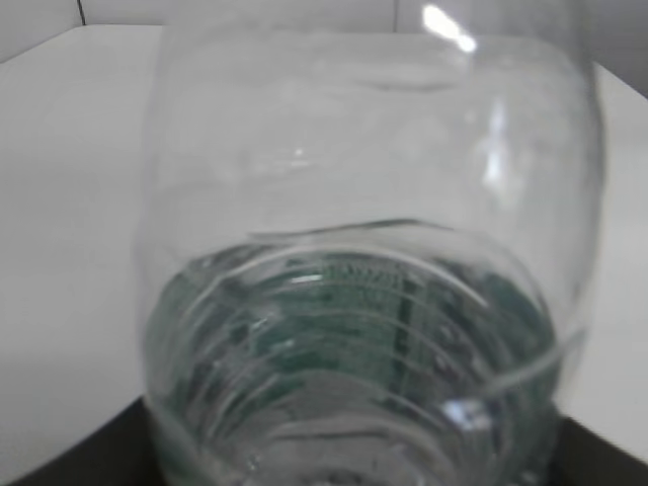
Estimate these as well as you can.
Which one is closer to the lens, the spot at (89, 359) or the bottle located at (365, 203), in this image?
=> the spot at (89, 359)
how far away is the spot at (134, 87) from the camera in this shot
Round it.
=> about 17in
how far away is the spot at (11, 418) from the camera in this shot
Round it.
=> about 7in
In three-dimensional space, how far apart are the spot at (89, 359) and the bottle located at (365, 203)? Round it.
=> about 7in
